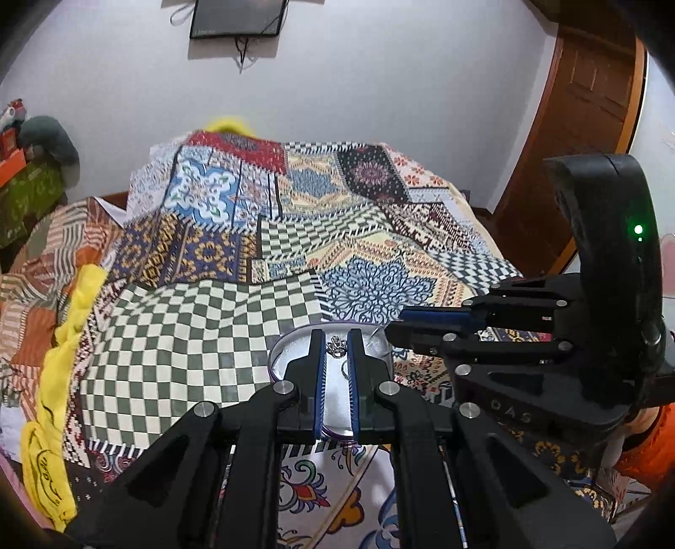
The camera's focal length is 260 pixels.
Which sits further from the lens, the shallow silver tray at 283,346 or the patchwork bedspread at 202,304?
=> patchwork bedspread
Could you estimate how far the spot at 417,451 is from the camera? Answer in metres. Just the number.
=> 0.05
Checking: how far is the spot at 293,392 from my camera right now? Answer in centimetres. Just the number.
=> 8
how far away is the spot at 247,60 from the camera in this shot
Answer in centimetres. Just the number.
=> 83
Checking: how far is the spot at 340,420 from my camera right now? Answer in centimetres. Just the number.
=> 17
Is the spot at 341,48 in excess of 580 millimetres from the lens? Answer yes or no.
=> yes
